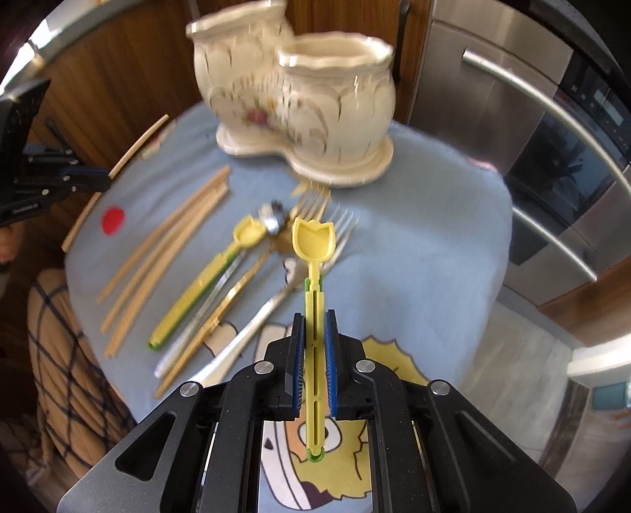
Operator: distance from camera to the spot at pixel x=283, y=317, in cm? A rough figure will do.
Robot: 17 cm
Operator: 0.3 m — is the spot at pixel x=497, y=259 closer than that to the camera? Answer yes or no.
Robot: yes
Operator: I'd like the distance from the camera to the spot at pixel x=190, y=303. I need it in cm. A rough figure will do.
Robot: 17 cm
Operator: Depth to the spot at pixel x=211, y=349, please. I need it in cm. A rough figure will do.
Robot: 16 cm
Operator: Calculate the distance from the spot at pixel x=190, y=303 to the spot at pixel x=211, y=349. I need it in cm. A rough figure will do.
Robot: 4 cm
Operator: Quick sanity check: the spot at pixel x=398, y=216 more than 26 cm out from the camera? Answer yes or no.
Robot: no
